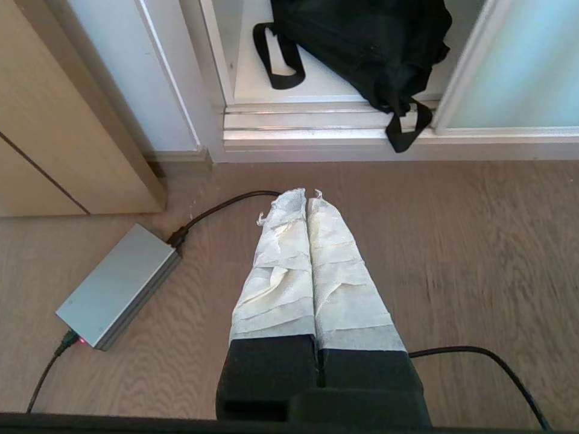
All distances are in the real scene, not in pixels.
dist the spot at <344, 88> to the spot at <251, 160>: 0.252 meters
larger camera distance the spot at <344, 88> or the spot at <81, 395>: The spot at <344, 88>
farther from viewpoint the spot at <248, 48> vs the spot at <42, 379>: The spot at <248, 48>
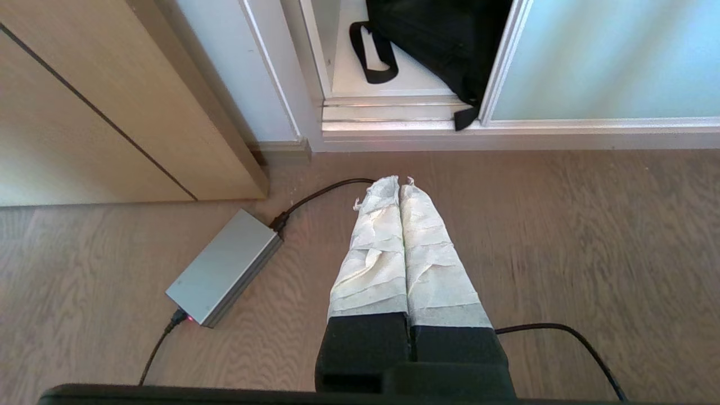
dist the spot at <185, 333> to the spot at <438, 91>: 0.746 meters
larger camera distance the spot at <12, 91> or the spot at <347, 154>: The spot at <347, 154>
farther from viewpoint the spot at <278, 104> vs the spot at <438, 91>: The spot at <438, 91>
